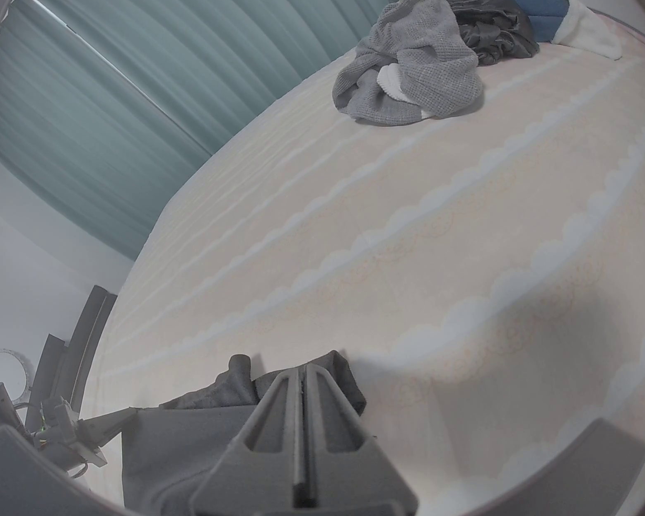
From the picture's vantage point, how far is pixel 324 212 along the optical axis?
197 millimetres

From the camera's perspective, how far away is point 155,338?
262 mm

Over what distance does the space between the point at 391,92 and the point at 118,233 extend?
2487 millimetres

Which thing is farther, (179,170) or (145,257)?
(179,170)

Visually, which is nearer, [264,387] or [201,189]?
[264,387]

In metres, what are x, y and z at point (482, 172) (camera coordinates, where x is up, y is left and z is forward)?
(0.059, -0.114, 0.128)

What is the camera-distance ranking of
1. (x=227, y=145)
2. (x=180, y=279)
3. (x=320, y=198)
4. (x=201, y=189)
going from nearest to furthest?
(x=320, y=198), (x=180, y=279), (x=201, y=189), (x=227, y=145)

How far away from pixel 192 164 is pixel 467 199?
5.564 feet

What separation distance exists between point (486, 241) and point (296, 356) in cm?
13.5

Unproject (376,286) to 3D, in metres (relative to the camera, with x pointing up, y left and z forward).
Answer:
(-0.017, -0.033, 0.131)

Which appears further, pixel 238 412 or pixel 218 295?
pixel 218 295

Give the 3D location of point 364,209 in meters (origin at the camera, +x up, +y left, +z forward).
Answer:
(0.038, -0.034, 0.171)

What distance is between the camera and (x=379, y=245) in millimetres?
145

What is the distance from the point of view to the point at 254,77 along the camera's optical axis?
99.8 centimetres

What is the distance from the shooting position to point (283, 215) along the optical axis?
9.21 inches

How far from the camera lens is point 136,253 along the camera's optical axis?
1.790 metres

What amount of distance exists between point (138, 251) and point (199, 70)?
72.96 inches

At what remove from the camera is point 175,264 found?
0.372m

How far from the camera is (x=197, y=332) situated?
20.7cm

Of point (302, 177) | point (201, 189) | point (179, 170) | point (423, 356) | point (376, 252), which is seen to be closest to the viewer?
point (423, 356)

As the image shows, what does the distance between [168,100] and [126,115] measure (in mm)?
341

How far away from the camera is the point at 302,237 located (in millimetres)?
195

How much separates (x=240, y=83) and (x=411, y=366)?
1516 millimetres
